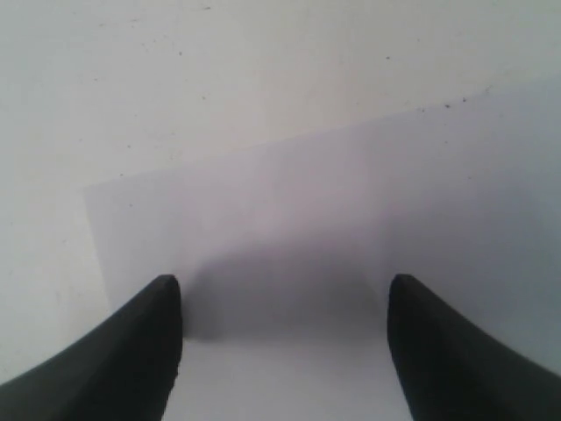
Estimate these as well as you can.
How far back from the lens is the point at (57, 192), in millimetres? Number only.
129
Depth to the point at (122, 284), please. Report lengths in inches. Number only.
5.1
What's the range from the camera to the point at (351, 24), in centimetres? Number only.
13.8
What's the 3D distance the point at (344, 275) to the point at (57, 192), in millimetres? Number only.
89
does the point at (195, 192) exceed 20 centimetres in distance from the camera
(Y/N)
N
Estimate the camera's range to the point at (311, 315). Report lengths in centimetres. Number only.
13.0
